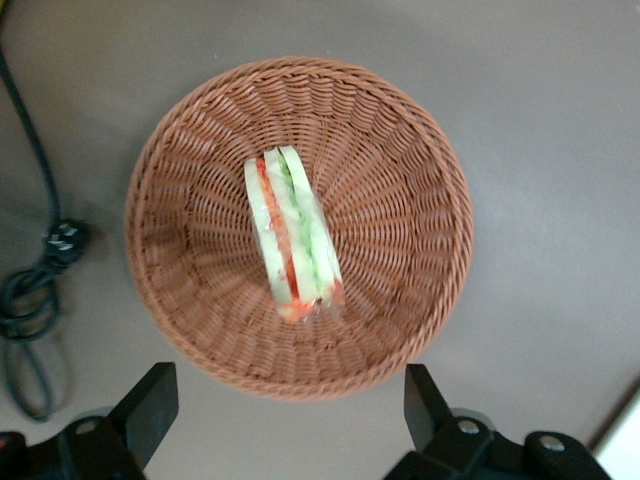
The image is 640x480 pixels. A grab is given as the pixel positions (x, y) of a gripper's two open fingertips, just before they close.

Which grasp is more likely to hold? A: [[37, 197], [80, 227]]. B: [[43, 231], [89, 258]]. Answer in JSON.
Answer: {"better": "B", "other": "finger_hits_object"}

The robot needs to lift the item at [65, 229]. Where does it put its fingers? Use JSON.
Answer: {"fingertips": [[42, 236], [88, 262]]}

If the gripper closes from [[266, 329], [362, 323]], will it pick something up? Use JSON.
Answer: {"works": false, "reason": "slips"}

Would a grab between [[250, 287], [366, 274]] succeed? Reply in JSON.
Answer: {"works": true}

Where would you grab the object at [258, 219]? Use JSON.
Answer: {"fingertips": [[254, 269], [352, 255]]}

